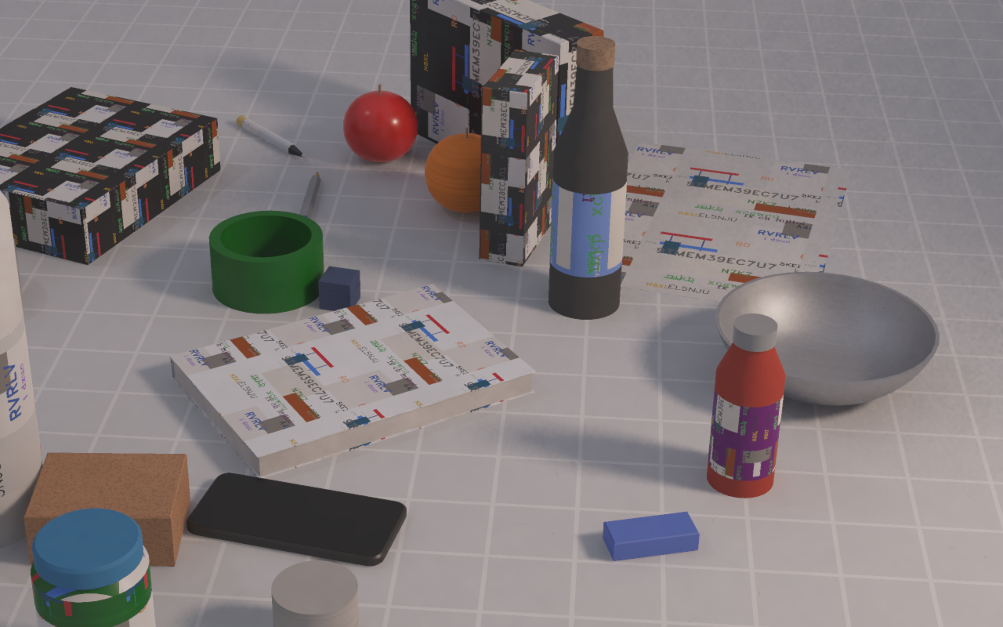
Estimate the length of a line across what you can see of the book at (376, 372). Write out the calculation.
Physical size ≈ 23.6 cm
Edges: (208, 419), (497, 339)
Apparent size = √((497 − 208)² + (419 − 339)²) = 300 px
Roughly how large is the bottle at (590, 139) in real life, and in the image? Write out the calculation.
Physical size ≈ 23.7 cm
Edges: (584, 319), (595, 36)
Apparent size = √((595 − 584)² + (319 − 36)²) = 283 px
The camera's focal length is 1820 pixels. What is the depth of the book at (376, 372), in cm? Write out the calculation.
Distance from the camera = focal length × physical size ÷ apparent size = 1820 × 23.6 ÷ 300 = 143.2 cm
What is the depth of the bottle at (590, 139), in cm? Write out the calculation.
Distance from the camera = focal length × physical size ÷ apparent size = 1820 × 23.7 ÷ 283 = 152.4 cm
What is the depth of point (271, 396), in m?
1.357
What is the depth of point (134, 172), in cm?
160.6
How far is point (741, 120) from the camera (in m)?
1.865
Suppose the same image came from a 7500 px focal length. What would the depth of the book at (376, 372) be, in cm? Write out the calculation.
Distance from the camera = focal length × physical size ÷ apparent size = 7500 × 23.6 ÷ 300 = 590.0 cm
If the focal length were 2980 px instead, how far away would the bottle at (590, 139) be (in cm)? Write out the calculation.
Distance from the camera = focal length × physical size ÷ apparent size = 2980 × 23.7 ÷ 283 = 249.6 cm
